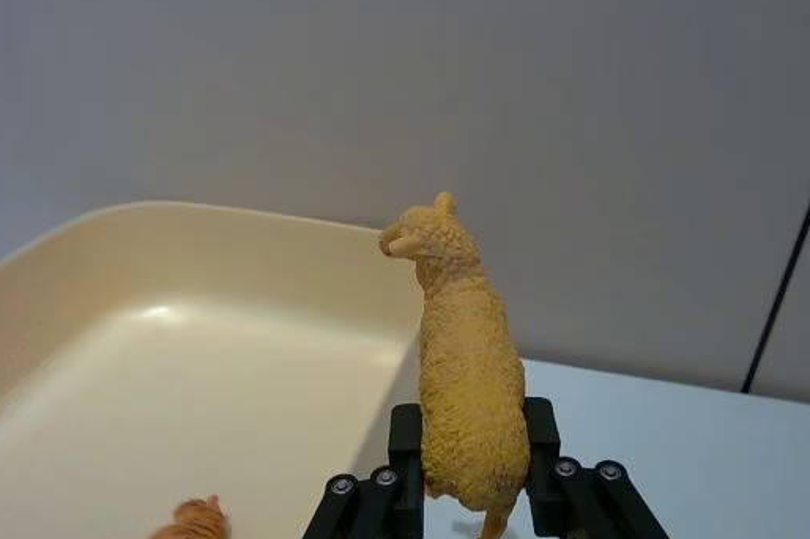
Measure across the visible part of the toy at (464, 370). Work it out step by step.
Actual span ≈ 2.8 cm
Opposite edges: (420, 379), (520, 360)
Apparent span = √((520 − 420)² + (379 − 360)²) = 102 px
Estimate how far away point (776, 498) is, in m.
0.317
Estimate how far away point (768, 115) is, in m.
0.279
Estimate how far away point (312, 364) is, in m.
0.388
